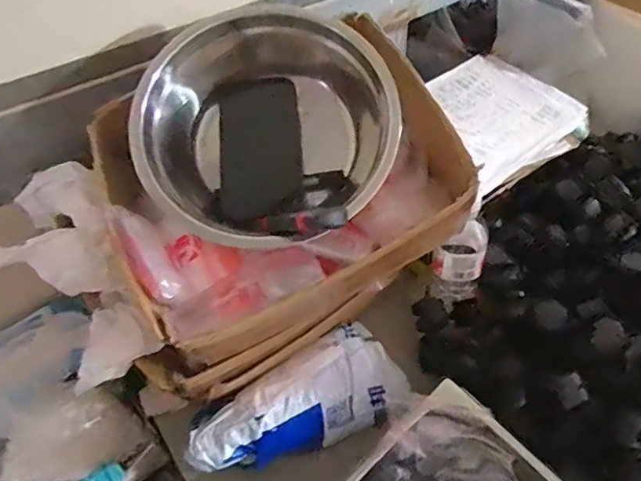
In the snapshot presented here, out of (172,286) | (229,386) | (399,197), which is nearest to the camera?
(172,286)

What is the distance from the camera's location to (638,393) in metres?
0.564

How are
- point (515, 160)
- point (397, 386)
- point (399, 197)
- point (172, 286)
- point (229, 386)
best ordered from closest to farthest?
point (172, 286) → point (399, 197) → point (229, 386) → point (397, 386) → point (515, 160)

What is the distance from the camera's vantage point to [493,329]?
649mm

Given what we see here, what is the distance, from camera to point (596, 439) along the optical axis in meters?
0.568

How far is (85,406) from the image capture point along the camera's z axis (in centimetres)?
65.4

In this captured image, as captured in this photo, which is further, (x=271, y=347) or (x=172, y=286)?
(x=271, y=347)

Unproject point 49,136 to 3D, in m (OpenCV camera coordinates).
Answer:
(-0.294, -0.116, 0.596)

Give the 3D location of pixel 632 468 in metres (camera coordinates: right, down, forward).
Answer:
(0.325, 0.236, 0.541)

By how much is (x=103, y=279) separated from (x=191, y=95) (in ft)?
0.680

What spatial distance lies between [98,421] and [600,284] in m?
0.624

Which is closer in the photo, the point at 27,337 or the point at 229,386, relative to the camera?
the point at 229,386

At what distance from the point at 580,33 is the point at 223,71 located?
25.99 inches

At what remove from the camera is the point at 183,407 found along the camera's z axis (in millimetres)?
714

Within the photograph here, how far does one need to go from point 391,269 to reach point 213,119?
24.8cm

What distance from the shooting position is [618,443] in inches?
21.91

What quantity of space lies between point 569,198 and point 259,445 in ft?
1.713

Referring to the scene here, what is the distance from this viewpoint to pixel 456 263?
63.6cm

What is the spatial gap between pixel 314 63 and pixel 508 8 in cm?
46.8

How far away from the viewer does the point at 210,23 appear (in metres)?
0.536

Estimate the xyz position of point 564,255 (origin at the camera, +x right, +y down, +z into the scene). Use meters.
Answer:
(0.333, 0.020, 0.690)

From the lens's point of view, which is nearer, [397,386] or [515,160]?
[397,386]

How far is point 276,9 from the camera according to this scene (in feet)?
1.735
